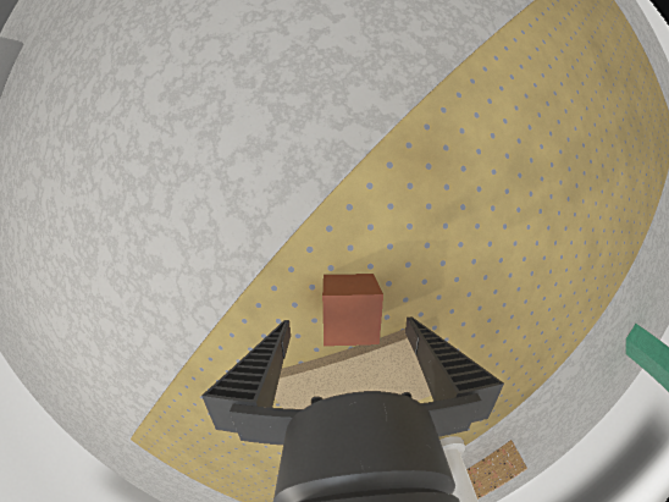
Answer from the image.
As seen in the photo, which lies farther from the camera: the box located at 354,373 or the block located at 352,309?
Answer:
When the box located at 354,373 and the block located at 352,309 are compared by camera distance, the farther is the box.
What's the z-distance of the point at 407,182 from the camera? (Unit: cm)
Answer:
From the viewpoint of this photo, the point at 407,182 is 24.7 centimeters away.
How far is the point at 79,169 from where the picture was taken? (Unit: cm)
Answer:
The camera is separated from the point at 79,169 by 82.6 centimeters.
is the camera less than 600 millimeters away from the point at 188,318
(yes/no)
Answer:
No
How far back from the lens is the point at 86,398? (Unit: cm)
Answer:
The range from the camera to the point at 86,398 is 126.7 centimeters.
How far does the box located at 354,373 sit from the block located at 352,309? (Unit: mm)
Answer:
The direct distance between the block located at 352,309 and the box located at 354,373 works out to 109 millimeters.
